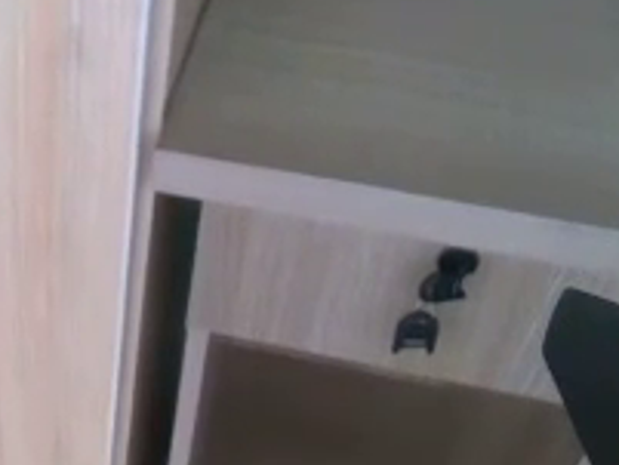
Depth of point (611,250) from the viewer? About 56.7 cm
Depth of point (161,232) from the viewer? About 61.6 cm
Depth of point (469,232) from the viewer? About 56.6 cm
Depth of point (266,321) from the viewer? About 64.0 cm
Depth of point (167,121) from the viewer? About 57.1 cm
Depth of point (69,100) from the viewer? About 53.2 cm
